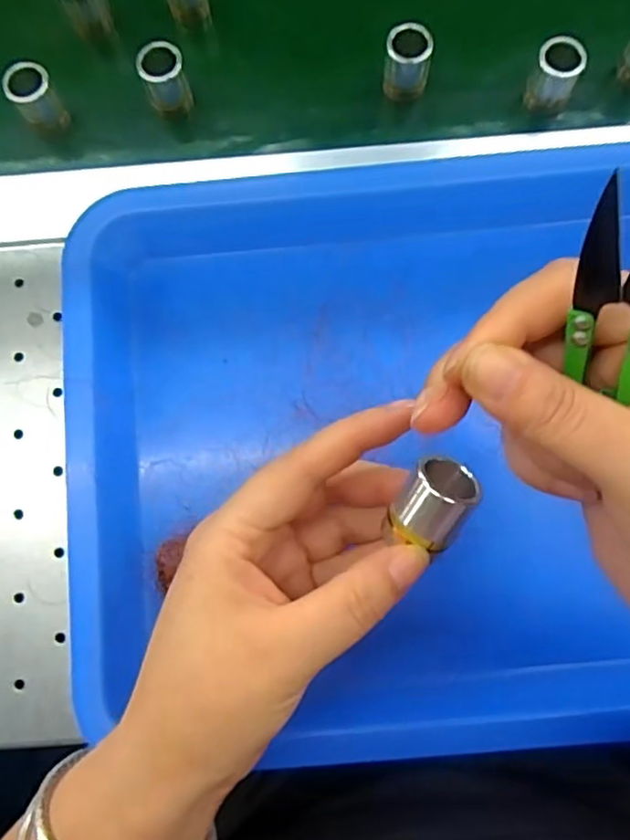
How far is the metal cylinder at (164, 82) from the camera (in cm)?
32.7
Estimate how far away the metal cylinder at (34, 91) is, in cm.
32.7
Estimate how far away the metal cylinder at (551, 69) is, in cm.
32.2
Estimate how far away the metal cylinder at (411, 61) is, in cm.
32.5
